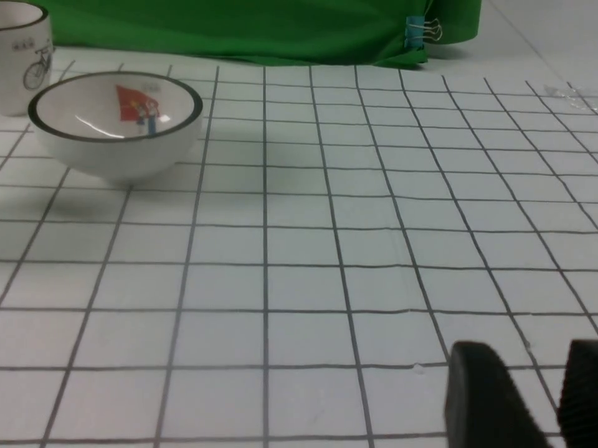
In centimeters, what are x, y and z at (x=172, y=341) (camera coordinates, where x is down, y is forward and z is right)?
(6.1, 29.7, -6.6)

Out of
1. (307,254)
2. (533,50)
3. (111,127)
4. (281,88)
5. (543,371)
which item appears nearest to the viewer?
(543,371)

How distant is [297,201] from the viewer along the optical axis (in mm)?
411

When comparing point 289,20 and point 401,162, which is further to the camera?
point 289,20

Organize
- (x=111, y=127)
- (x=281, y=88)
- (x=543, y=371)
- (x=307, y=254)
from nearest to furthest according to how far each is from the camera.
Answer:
(x=543, y=371) → (x=307, y=254) → (x=111, y=127) → (x=281, y=88)

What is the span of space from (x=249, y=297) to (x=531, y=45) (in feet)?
1.95

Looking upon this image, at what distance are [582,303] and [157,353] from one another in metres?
0.25

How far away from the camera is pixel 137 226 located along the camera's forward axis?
0.38 m

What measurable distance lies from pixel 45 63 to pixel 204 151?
0.482 feet

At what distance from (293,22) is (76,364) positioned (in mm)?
445

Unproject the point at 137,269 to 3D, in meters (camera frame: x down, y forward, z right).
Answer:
(0.027, 0.342, -0.096)

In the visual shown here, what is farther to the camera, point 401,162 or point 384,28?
point 384,28

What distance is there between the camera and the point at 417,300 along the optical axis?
332 millimetres

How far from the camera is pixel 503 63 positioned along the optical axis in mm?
673

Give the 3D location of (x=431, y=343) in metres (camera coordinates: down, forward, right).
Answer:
(0.065, 0.305, 0.072)

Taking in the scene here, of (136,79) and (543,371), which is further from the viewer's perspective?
(136,79)

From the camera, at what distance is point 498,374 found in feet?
0.31

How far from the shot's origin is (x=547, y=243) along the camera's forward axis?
15.18 inches

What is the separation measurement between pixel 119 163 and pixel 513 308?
26.1 cm

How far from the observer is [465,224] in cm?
39.9

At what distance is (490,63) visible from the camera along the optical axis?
2.197 ft

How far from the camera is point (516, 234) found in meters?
0.39

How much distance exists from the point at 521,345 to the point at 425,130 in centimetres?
25.9
